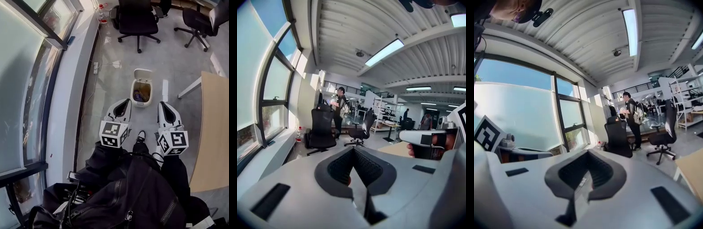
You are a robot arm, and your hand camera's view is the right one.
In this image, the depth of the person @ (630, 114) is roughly 5.3 feet.
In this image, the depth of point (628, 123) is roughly 5.6 feet.
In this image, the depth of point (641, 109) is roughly 4.9 feet.
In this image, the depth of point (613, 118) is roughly 5.0 feet.
